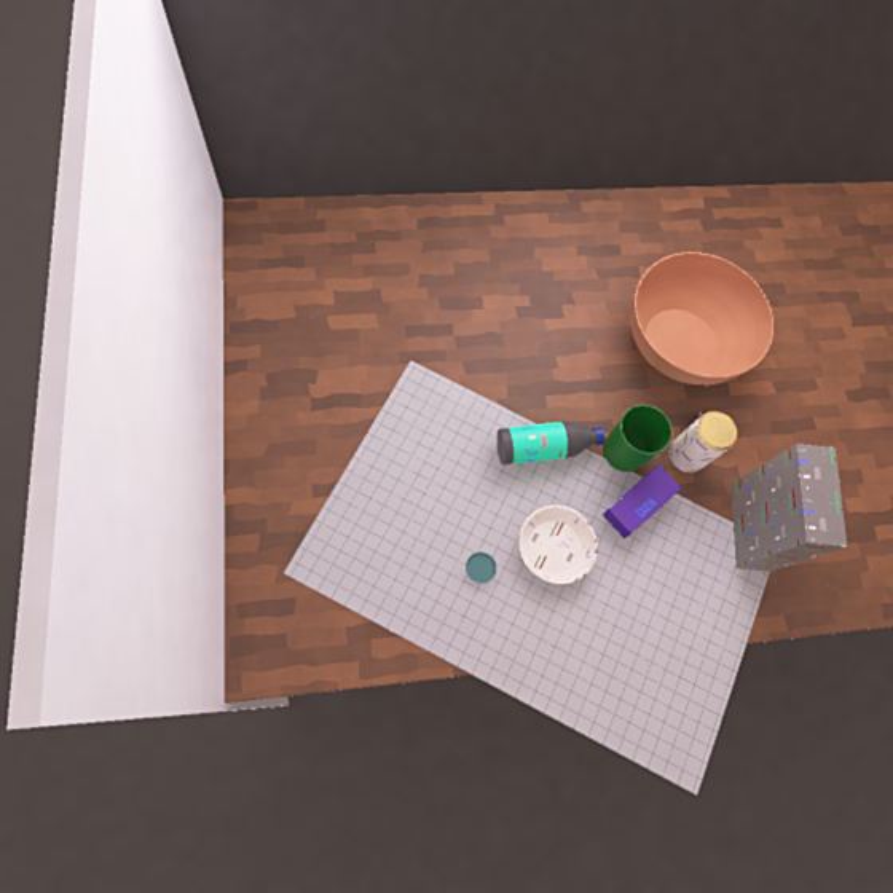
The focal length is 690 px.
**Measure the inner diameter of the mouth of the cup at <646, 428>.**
approximately 3 inches

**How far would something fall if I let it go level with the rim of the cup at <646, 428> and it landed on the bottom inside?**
approximately 4 inches

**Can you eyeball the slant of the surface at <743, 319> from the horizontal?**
approximately 61 degrees

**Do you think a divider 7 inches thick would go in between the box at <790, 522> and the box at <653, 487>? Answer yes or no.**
no

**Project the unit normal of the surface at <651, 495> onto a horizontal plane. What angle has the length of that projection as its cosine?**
approximately 90 degrees

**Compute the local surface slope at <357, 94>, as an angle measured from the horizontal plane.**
approximately 90 degrees

